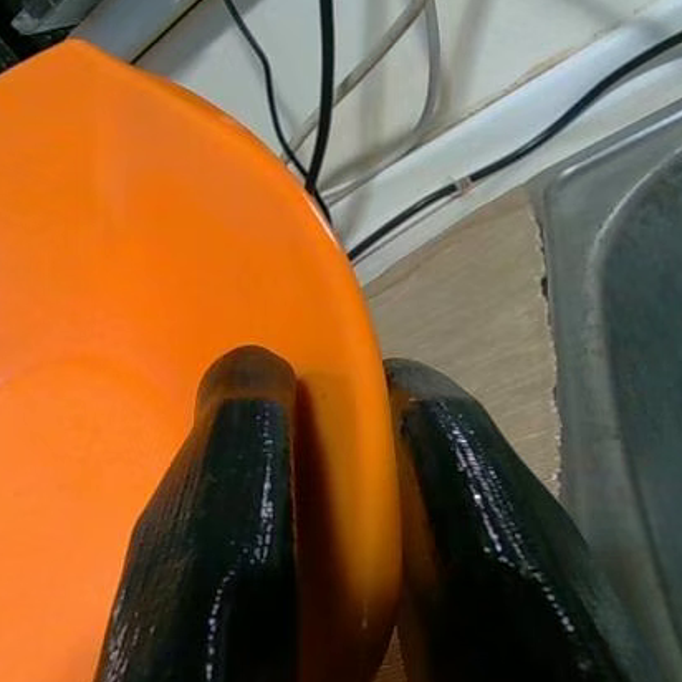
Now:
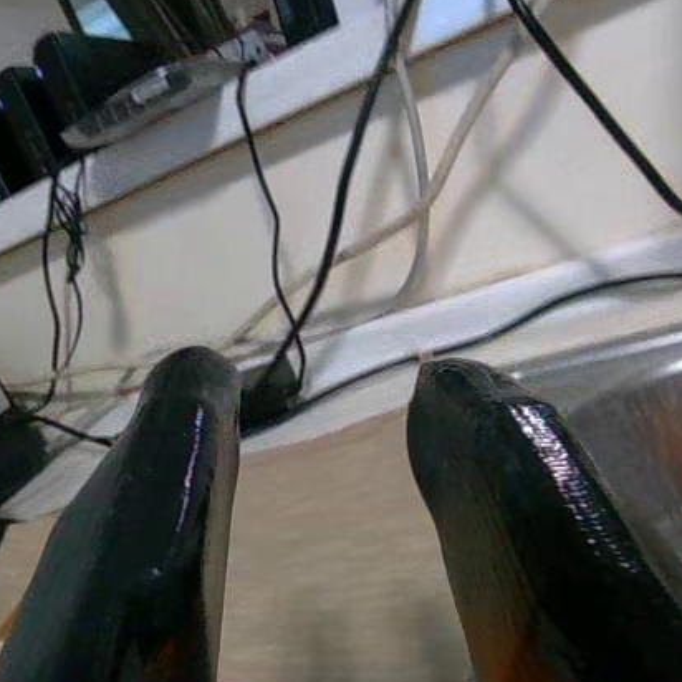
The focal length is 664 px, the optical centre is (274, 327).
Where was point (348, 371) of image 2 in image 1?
[382, 220]
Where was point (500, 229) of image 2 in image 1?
[525, 13]
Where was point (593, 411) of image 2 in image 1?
[668, 179]
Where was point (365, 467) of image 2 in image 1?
[409, 304]
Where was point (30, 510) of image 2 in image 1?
hidden
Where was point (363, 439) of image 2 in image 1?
[404, 279]
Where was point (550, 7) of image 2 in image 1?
out of view
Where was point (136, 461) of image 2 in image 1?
on the gripper
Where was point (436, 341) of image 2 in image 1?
[472, 166]
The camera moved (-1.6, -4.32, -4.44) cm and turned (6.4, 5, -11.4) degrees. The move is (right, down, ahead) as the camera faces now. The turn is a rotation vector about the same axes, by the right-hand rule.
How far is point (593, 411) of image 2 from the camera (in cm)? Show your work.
In image 1: (668, 179)
Lens distortion: small
With the camera's turn undone = (668, 179) rotated by (-6.4, -5, 11.4) degrees = (602, 330)
Parallax in y = 330 − 411 = -81 px
Pixels from centre = 330 − 327 = 3 px
Depth = (focal length × move down − pixels from centre × move ahead) / parallax = (664 × (-4.32) − 3 × (-4.44)) / (-81) = (-2868.48 − (-13.32)) / (-81) = -2855.16 / (-81) = 35.2 cm
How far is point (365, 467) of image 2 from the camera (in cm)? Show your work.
In image 1: (409, 304)
Lens distortion: small
With the camera's turn undone = (409, 304) rotated by (-6.4, -5, 11.4) degrees = (345, 399)
Parallax in y = 399 − 467 = -68 px
Pixels from centre = 399 − 327 = 72 px
Depth = (focal length × move down − pixels from centre × move ahead) / parallax = (664 × (-4.32) − 72 × (-4.44)) / (-68) = (-2868.48 − (-319.68)) / (-68) = -2548.8 / (-68) = 37.5 cm
